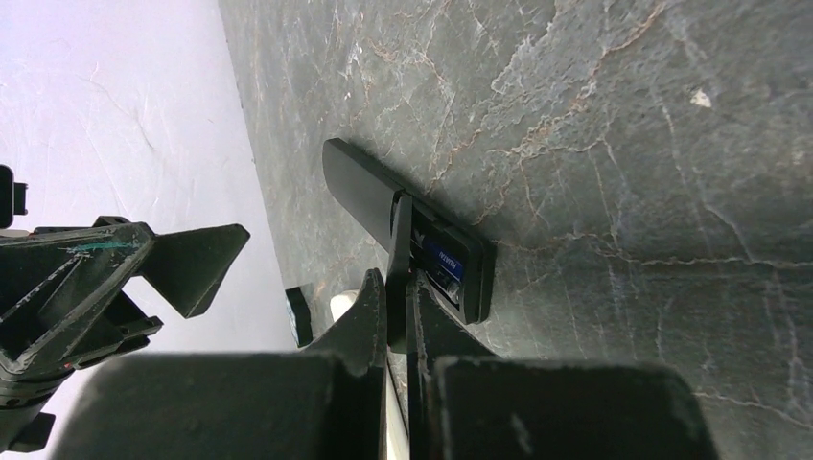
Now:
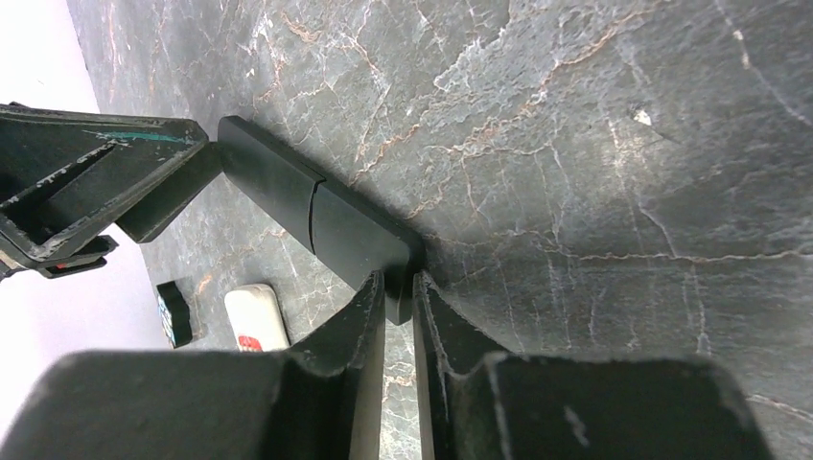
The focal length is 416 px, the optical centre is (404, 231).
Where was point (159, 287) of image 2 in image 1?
[287, 292]
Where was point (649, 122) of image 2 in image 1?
[708, 103]
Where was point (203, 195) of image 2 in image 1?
[317, 209]
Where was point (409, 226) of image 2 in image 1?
[476, 232]
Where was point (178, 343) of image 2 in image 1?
[301, 343]
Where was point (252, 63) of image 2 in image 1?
[349, 87]
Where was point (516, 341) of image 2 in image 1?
[581, 356]
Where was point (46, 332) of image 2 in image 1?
[207, 325]
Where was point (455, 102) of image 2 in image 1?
[511, 103]
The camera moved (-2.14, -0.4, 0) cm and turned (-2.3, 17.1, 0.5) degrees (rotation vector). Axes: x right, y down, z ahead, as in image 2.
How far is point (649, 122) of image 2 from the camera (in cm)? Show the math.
In image 1: (708, 103)
Lens distortion: small
Without the rotation = (708, 103) rotated by (2.3, -17.1, -0.5) degrees = (549, 103)
Shift in x = 549 - 649 = -100 px
Pixels from centre = 549 - 404 = 145 px
Depth = (focal length * move right - pixels from centre * move ahead) / shift = (416 * (-2.14) - 145 * 0) / (-100) = (-890.24 - 0) / (-100) = -890.24 / (-100) = 8.9 cm
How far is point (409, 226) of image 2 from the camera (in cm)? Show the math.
In image 1: (476, 232)
Lens distortion: small
Without the rotation = (476, 232) rotated by (2.3, -17.1, -0.5) degrees = (351, 215)
Shift in x = 351 - 409 = -58 px
Pixels from centre = 351 - 404 = -53 px
Depth = (focal length * move right - pixels from centre * move ahead) / shift = (416 * (-2.14) - (-53) * 0) / (-58) = (-890.24 - 0) / (-58) = -890.24 / (-58) = 15.3 cm
